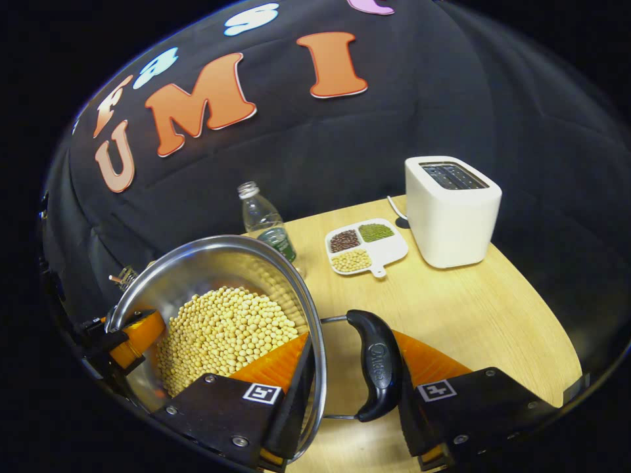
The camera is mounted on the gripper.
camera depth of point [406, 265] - 362 millimetres
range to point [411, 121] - 538 millimetres
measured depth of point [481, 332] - 201 millimetres
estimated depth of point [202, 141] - 545 millimetres
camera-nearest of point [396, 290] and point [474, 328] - point [474, 328]
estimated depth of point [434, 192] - 261 millimetres
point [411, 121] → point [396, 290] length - 601 millimetres
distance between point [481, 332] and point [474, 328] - 13 millimetres
